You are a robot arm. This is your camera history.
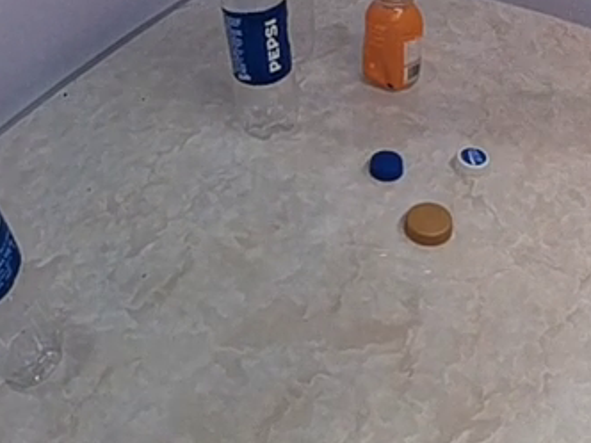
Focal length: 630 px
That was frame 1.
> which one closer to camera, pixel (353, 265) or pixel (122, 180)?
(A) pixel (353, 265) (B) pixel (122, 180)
(A) pixel (353, 265)
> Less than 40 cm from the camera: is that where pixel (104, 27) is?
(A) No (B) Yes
(A) No
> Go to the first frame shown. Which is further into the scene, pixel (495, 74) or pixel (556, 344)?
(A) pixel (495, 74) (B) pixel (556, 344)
(A) pixel (495, 74)
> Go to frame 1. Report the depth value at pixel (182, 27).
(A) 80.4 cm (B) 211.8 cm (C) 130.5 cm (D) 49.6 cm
(A) 80.4 cm
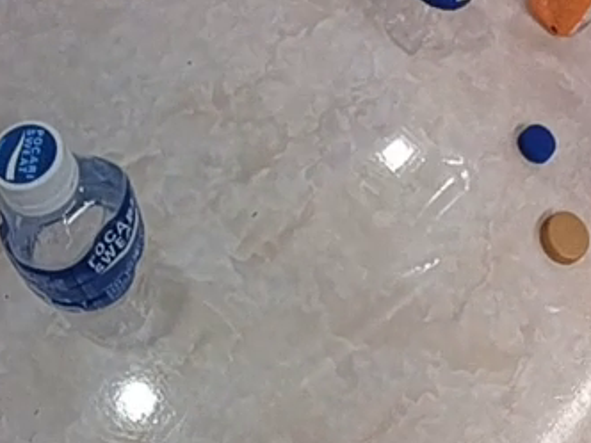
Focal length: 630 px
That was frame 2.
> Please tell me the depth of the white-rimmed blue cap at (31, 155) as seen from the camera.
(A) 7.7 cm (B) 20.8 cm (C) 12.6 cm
(B) 20.8 cm
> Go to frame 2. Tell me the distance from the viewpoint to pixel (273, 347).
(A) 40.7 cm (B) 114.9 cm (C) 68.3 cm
(A) 40.7 cm
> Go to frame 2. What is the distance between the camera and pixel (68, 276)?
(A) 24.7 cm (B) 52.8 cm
(A) 24.7 cm
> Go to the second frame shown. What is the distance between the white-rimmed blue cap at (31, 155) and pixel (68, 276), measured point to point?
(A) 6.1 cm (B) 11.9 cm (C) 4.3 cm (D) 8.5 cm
(A) 6.1 cm
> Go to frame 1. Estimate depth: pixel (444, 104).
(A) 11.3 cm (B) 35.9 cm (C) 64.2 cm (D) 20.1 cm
(C) 64.2 cm
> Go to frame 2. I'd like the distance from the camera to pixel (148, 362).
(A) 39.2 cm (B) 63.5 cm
(A) 39.2 cm
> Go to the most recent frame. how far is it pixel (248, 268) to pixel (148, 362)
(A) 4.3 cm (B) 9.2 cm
(B) 9.2 cm
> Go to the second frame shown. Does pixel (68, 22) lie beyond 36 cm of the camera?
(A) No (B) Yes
(B) Yes
